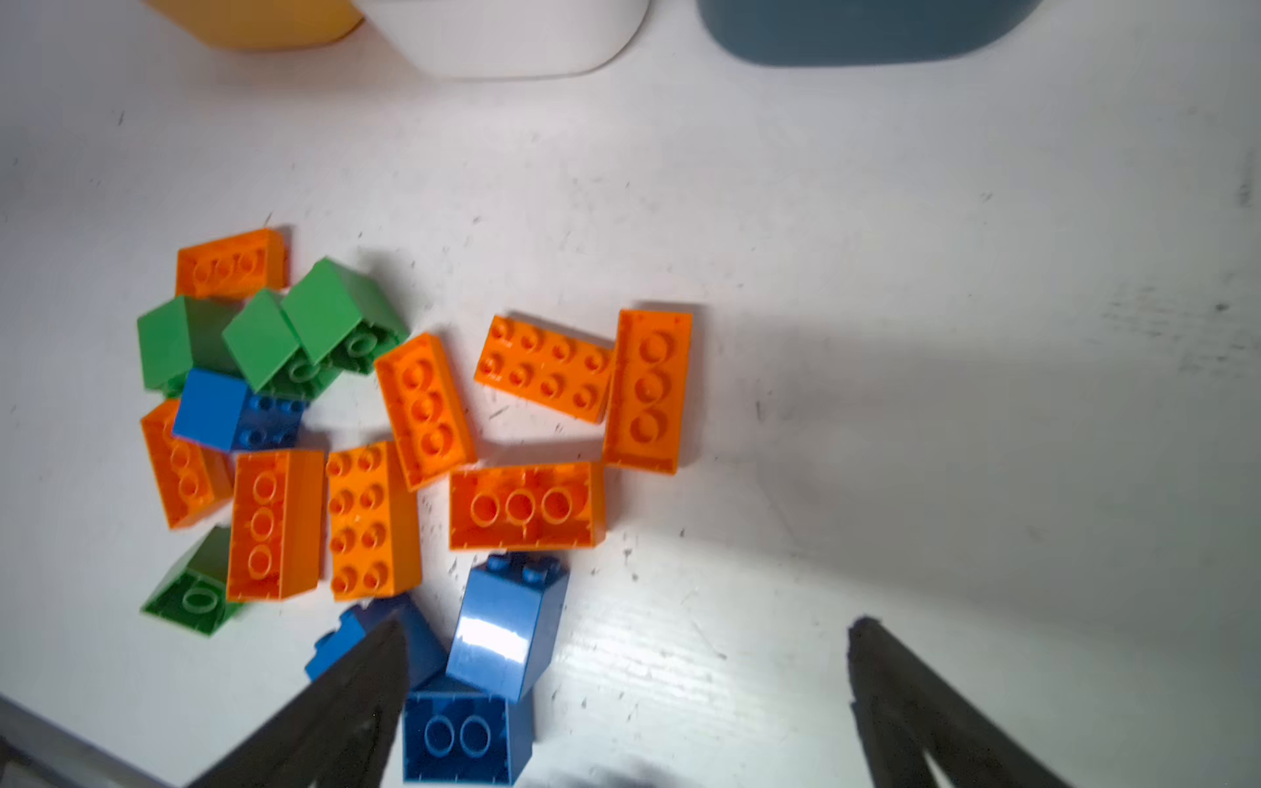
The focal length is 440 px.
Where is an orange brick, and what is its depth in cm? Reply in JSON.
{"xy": [414, 373], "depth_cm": 21.7}
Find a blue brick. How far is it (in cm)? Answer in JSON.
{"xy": [230, 419], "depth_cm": 20.8}
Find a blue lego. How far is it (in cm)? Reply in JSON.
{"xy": [514, 595], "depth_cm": 16.8}
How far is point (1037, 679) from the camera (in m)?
0.16
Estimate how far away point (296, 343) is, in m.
0.20
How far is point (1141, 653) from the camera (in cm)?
15.1
